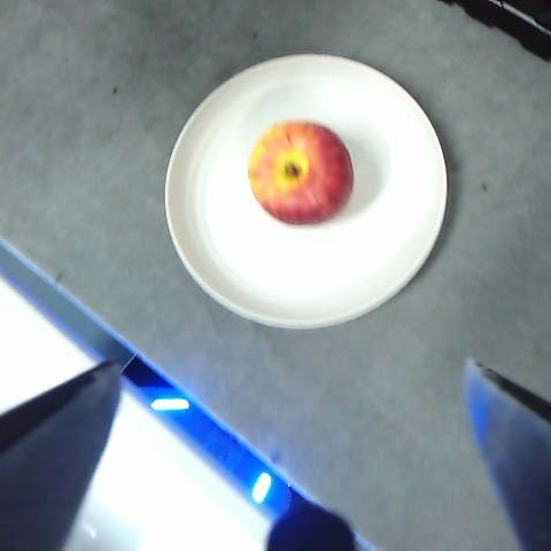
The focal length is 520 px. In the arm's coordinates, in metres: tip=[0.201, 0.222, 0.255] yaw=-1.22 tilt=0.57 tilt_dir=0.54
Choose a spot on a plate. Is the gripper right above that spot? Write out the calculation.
Plate: at (280, 274)
Going straight down, the gripper lands at: (341, 373)
Gap right in the picture ≈ -0.044 m
Gap up in the picture ≈ 0.069 m
Picture right, in the arm's axes = (cos(yaw), sin(yaw)) = (cos(-1.22), sin(-1.22)) = (0.344, -0.939)
Picture up, in the arm's axes = (-sin(yaw), cos(yaw)) = (0.939, 0.344)
Move = gap right · picture right + gap up · picture up = -0.044 · (0.344, -0.939) + 0.069 · (0.939, 0.344) = (0.050, 0.065) m
Goal = tip + move = (0.201, 0.222) + (0.050, 0.065) = (0.251, 0.287) m
Distance to move = √(0.050² + 0.065²) = 0.082 m
Lined up (within 0.02 m)? 0.082 ≥ 0.02, so no
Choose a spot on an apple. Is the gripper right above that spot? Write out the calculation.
Apple: at (301, 171)
Going straight down, the gripper lands at: (341, 373)
Gap right in the picture ≈ -0.024 m
Gap up in the picture ≈ 0.127 m
Picture right, in the arm's axes = (cos(yaw), sin(yaw)) = (cos(-1.22), sin(-1.22)) = (0.344, -0.939)
Picture up, in the arm's axes = (-sin(yaw), cos(yaw)) = (0.939, 0.344)
Move = gap right · picture right + gap up · picture up = -0.024 · (0.344, -0.939) + 0.127 · (0.939, 0.344) = (0.111, 0.066) m
Goal = tip + move = (0.201, 0.222) + (0.111, 0.066) = (0.312, 0.288) m
Distance to move = √(0.111² + 0.066²) = 0.129 m
Lined up (within 0.02 m)? 0.129 ≥ 0.02, so no
